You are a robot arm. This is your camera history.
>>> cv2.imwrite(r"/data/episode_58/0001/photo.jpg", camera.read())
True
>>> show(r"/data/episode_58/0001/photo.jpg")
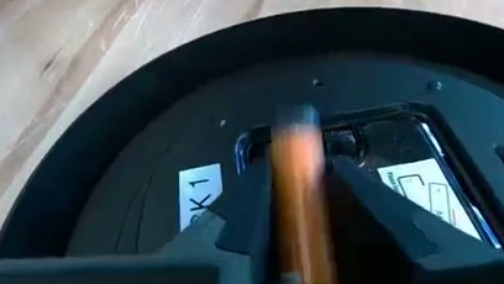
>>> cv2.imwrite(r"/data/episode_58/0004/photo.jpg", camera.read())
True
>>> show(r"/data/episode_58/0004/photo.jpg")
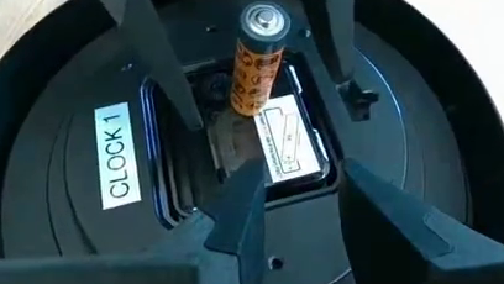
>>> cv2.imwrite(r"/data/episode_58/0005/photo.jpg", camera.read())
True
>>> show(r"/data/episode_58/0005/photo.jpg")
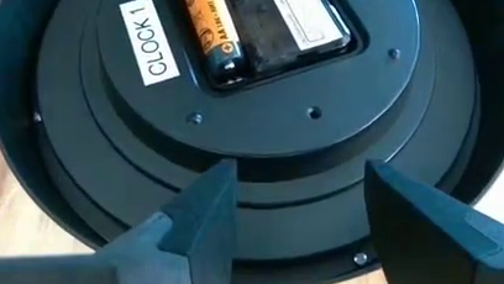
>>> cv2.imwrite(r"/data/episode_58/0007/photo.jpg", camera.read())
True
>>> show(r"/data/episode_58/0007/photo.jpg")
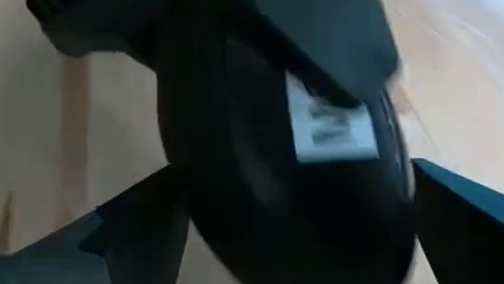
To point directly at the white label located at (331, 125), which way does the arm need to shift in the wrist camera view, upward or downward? Up.
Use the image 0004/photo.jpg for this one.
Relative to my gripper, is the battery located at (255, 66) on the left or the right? Left.
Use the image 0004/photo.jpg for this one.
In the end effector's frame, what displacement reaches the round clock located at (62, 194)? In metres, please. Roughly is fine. Left by 0.08 metres, down by 0.02 metres, forward by 0.02 metres.
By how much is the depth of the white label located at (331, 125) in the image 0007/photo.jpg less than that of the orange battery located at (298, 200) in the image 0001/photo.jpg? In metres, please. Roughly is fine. 0.03 metres.
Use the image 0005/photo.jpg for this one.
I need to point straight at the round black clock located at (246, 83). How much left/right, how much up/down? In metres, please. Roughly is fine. Left by 0.02 metres, up by 0.01 metres.
